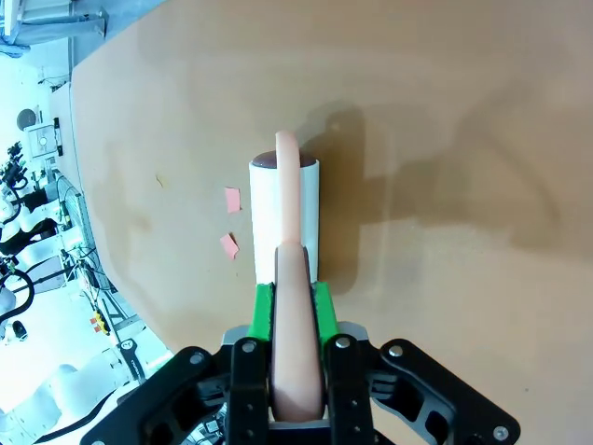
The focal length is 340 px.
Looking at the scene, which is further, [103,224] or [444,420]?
[103,224]

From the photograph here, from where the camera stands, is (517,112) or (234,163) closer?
(517,112)

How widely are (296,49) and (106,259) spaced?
2.719 feet

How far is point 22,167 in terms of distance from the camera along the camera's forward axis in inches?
58.35

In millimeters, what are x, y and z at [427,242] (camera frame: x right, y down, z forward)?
(74, 11, 180)

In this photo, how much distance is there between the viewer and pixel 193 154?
1.133ft

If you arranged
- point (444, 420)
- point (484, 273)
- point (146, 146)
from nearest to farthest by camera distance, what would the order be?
1. point (444, 420)
2. point (484, 273)
3. point (146, 146)

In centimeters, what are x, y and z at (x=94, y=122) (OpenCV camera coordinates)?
(-42.0, -20.9, 59.5)

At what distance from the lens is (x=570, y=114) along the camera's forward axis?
0.11 metres

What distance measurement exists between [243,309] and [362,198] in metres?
0.21

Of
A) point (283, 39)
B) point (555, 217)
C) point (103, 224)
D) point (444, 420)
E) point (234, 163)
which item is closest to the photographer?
point (444, 420)

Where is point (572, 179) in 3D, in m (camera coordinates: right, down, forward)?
(0.124, -0.020, 0.115)

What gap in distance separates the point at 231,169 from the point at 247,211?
0.04 meters

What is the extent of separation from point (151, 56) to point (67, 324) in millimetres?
3198

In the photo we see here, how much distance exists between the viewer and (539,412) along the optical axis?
0.14 meters

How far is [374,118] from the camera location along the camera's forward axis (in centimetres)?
18.5

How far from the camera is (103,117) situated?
552mm

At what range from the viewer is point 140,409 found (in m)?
0.09

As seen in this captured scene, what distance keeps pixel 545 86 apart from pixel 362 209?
5.14 inches

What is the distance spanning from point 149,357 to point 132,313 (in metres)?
1.42

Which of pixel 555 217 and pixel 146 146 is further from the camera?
pixel 146 146

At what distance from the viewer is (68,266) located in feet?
7.05

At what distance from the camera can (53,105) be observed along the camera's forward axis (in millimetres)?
1723
